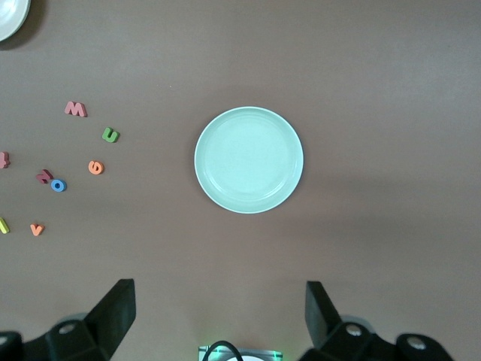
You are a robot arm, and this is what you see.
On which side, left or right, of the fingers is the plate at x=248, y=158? Confirmed: right.
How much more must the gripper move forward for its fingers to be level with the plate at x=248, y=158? 39.6 cm or so.
